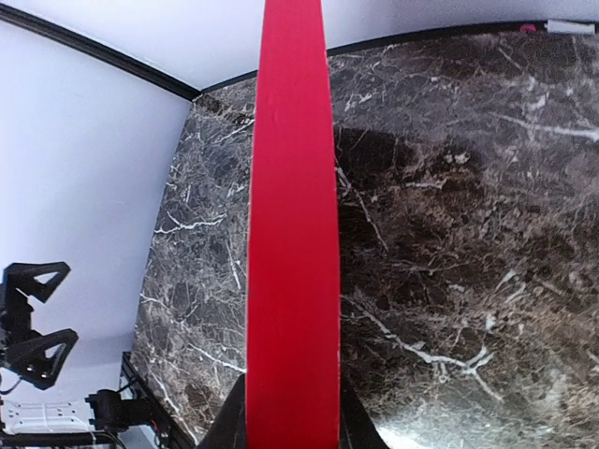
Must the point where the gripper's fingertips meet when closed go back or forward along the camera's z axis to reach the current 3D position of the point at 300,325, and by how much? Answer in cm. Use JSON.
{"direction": "back", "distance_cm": 2.5}

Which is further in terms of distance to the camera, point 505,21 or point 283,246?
point 505,21

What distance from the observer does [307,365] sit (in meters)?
0.067

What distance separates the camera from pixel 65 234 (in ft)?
2.021

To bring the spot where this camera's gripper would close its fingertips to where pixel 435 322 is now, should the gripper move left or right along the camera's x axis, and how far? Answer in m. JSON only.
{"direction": "right", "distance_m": 0.140}

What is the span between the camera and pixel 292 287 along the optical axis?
0.234ft

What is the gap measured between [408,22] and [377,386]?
17.74 inches

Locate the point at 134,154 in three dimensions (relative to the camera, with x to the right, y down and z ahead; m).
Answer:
(-0.387, -0.174, 0.716)

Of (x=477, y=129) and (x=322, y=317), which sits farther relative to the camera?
(x=477, y=129)

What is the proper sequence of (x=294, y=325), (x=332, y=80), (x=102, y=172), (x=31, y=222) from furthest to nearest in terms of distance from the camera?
(x=102, y=172) → (x=31, y=222) → (x=332, y=80) → (x=294, y=325)

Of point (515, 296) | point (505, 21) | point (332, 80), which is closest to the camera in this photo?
point (515, 296)

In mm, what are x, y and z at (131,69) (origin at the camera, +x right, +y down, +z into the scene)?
(-388, -378, 651)

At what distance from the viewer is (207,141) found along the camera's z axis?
2.104 ft

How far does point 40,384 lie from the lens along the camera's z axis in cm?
23.0

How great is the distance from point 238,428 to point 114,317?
0.814 m

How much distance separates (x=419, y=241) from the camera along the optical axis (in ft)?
1.016

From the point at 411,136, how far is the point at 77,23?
2.321ft

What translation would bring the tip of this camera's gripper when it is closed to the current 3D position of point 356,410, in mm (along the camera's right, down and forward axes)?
(16, -4, -22)

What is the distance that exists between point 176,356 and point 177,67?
0.638 meters

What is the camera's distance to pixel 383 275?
0.328 meters

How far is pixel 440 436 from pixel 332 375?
281 mm

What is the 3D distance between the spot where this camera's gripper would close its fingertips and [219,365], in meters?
0.432

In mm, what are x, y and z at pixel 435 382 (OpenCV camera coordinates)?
(140, 152, 263)

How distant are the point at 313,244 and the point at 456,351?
0.264m

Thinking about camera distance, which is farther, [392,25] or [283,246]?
[392,25]

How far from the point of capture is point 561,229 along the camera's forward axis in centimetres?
21.5

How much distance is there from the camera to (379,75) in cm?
38.4
